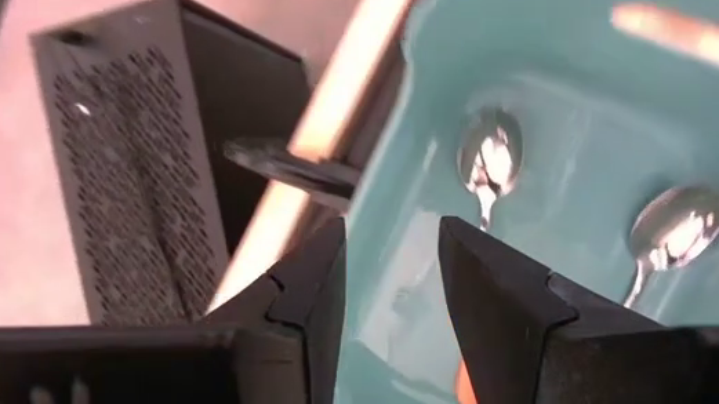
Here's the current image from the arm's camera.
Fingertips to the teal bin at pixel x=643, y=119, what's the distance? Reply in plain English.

Distance from the claw tips to the teal bin is estimated at 18.4 centimetres.

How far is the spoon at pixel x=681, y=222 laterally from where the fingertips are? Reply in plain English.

To line the gripper up with the spoon at pixel x=681, y=222, it needs to move 14.7 centimetres right.

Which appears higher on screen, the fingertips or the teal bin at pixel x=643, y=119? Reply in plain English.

The teal bin at pixel x=643, y=119 is higher in the picture.

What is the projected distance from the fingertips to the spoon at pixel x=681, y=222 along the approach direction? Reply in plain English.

The forward distance from the fingertips along the gripper's axis to the spoon at pixel x=681, y=222 is 9.3 centimetres.

